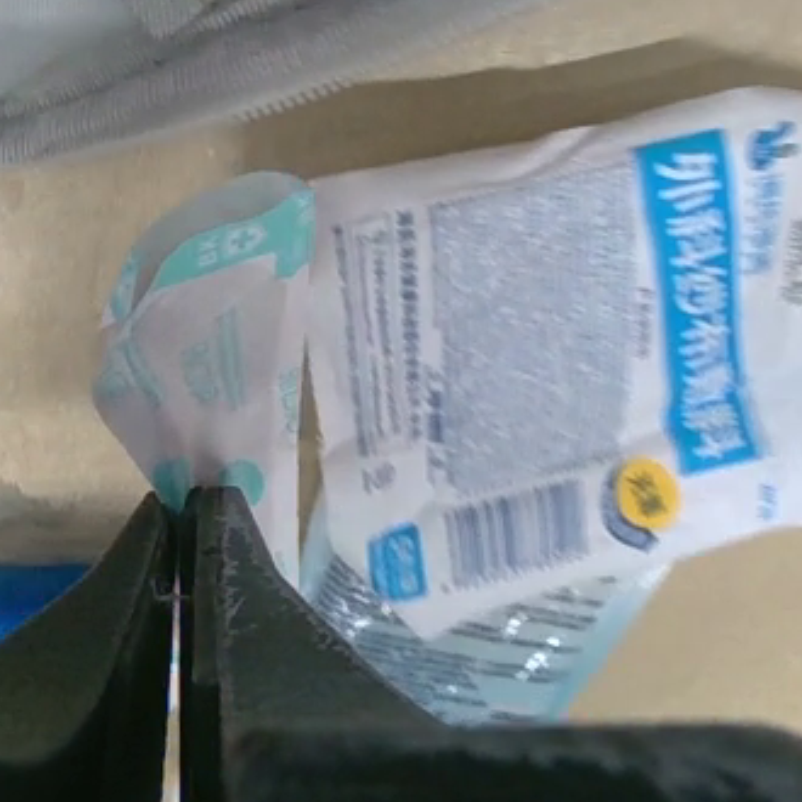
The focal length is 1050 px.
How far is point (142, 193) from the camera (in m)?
0.179
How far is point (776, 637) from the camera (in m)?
0.283
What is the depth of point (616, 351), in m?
0.186
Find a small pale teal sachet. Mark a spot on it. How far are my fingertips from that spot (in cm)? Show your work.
Where the fingertips would meet: pixel (198, 510), depth ≈ 14.8 cm
Small pale teal sachet: pixel (210, 336), depth ≈ 12.9 cm
Ahead = object depth − fingertip depth = 12.9 − 14.8 = -1.9 cm
Right of the fingertips ≈ 0.2 cm
Down from the fingertips ≈ -2.5 cm
Straight-line distance = √(ahead² + right² + down²) = √((-1.9)² + 0.2² + (-2.5)²) = 3.1 cm
